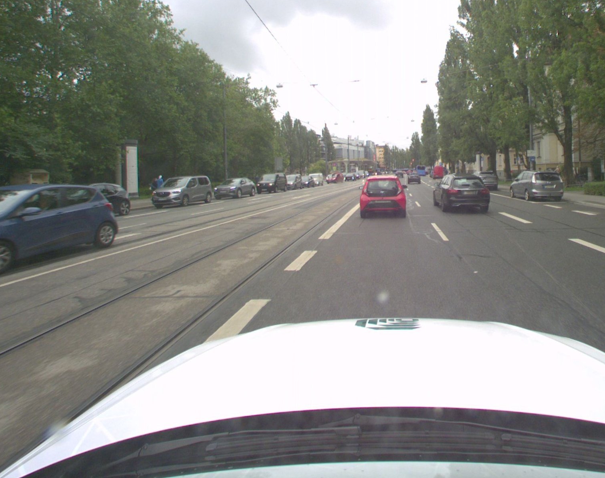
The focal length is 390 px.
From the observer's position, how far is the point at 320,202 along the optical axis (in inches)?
855

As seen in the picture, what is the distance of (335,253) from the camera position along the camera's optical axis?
299 inches

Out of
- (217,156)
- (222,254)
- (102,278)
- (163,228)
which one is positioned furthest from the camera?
(217,156)

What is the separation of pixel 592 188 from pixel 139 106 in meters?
37.1

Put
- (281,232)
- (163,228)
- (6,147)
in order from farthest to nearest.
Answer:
(6,147), (163,228), (281,232)

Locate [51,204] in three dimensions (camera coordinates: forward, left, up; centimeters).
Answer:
(1036, 564, 89)

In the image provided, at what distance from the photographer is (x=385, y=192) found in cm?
1262

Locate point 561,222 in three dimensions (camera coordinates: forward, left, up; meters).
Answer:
(10.45, -7.75, 0.40)

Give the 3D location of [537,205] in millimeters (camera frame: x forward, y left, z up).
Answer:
(15769, -10536, 1330)

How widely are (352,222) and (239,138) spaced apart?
4963 cm

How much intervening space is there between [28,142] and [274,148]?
50823 millimetres

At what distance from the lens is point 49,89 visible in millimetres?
24988

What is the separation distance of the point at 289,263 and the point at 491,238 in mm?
4759

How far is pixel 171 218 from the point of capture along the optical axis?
654 inches

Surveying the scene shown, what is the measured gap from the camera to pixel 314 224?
12.2 m

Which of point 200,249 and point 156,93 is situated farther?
point 156,93

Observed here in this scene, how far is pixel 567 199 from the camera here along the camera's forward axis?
57.7ft

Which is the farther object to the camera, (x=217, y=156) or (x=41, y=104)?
(x=217, y=156)

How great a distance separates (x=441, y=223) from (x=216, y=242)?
20.3 feet

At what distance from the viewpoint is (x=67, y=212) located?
9.02 m

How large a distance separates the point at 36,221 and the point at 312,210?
1006 cm

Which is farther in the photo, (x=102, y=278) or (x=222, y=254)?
(x=222, y=254)

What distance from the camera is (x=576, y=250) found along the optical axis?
6.67 metres
